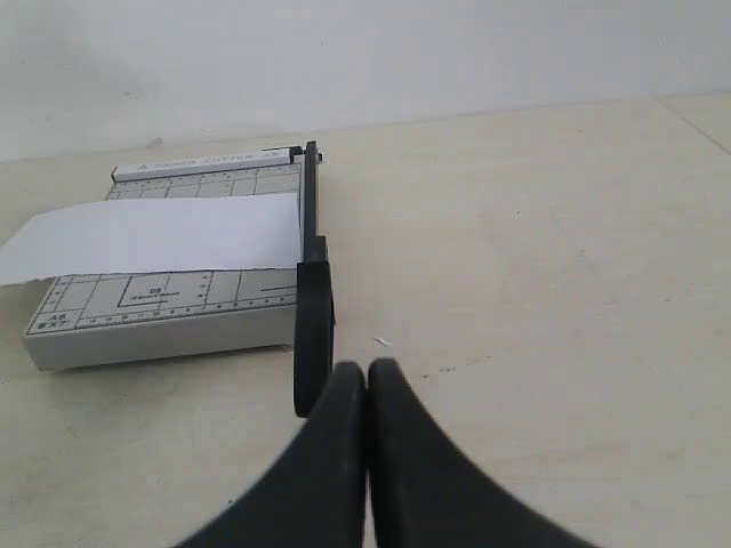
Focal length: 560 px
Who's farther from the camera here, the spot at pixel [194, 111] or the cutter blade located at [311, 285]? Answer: spot at pixel [194, 111]
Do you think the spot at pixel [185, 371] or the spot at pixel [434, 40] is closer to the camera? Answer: spot at pixel [185, 371]
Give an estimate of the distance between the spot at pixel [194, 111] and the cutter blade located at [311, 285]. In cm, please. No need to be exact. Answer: 43
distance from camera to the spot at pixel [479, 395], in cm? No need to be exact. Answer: 34
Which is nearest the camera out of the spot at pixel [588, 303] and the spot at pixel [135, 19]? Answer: spot at pixel [588, 303]
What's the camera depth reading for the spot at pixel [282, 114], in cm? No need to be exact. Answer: 68
